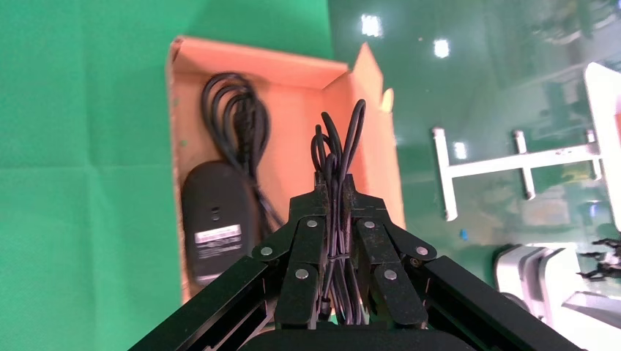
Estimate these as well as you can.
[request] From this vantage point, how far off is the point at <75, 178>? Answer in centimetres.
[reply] 23.7 centimetres
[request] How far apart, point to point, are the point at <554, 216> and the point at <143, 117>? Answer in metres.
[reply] 2.956 metres
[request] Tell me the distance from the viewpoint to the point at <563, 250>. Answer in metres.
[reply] 1.655 metres
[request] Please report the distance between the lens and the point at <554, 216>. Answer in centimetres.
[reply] 242.2 centimetres
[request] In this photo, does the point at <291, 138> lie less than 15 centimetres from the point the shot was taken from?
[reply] no
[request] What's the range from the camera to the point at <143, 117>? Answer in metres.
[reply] 0.271 metres
